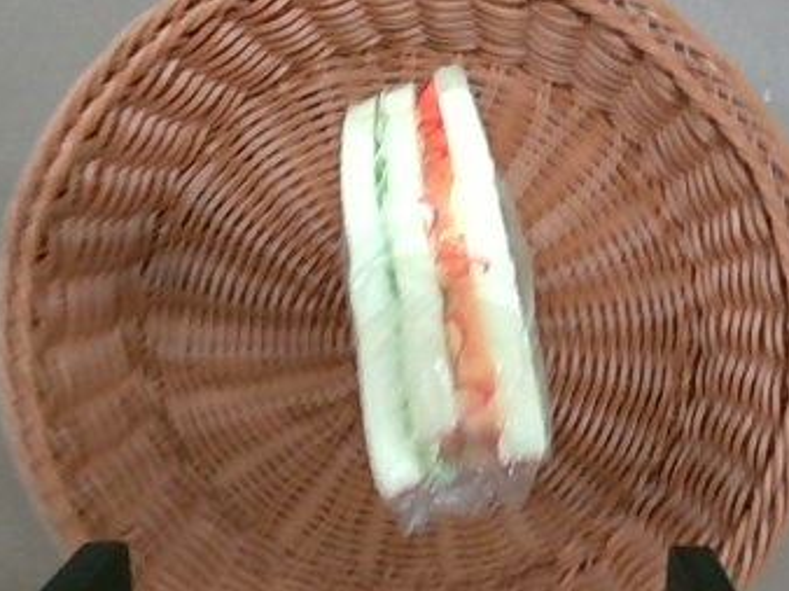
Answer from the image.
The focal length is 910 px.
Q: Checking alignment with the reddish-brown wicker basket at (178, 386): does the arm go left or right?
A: left
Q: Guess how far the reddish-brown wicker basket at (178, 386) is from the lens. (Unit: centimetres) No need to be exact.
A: 36 cm
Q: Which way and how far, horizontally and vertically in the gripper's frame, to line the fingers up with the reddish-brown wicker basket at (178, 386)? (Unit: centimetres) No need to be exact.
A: left 10 cm; down 3 cm
